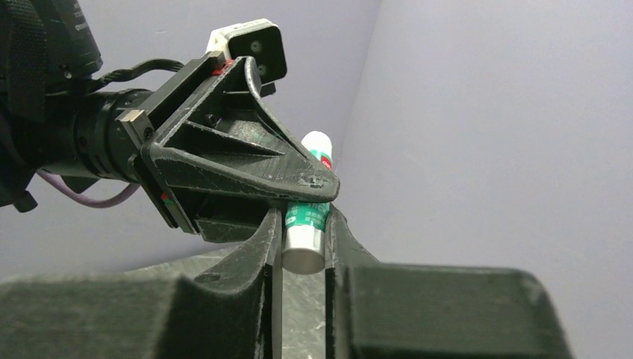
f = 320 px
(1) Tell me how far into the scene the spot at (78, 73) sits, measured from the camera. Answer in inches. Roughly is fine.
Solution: 7 in
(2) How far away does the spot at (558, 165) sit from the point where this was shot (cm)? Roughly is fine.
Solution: 50 cm
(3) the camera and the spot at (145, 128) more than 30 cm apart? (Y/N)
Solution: N
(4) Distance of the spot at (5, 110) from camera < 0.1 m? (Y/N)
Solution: N
